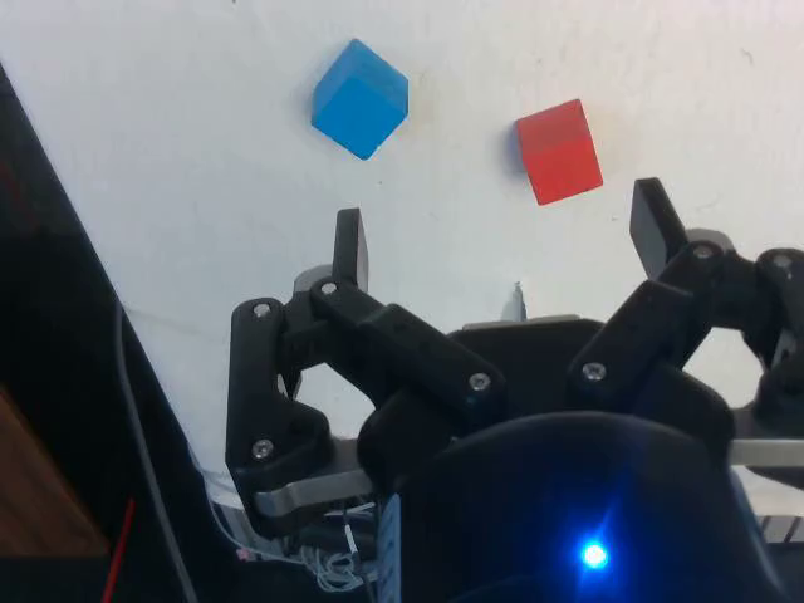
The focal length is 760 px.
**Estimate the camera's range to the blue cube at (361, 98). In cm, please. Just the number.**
52

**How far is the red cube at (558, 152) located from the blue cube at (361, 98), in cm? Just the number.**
15

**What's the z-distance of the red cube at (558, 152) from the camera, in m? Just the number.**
0.55

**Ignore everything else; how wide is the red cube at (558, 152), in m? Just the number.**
0.05

